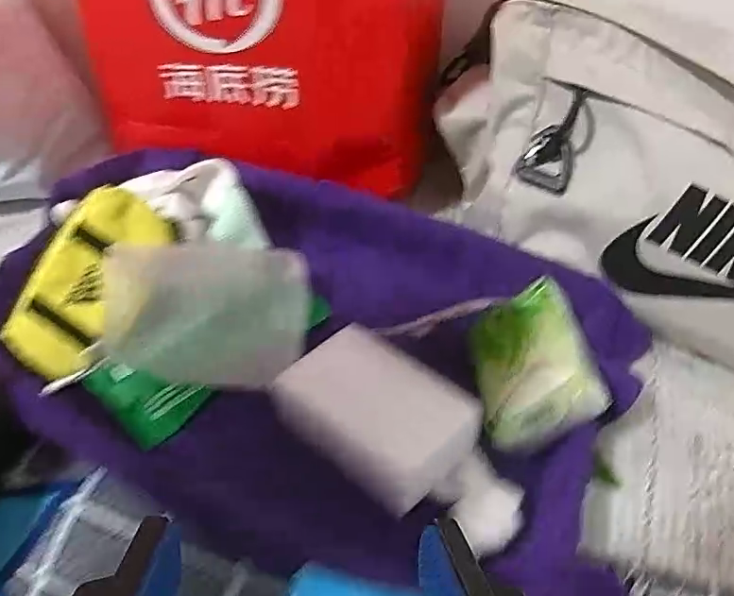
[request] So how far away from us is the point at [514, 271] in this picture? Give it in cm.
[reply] 32.5 cm.
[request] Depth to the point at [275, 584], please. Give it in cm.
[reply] The point at [275, 584] sits about 22.0 cm away.
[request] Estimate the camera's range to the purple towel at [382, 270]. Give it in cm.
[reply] It's about 35.0 cm away.
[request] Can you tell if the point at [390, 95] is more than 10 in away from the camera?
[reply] Yes.
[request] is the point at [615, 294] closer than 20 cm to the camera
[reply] No.
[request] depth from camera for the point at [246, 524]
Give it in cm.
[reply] Estimated at 20.4 cm.
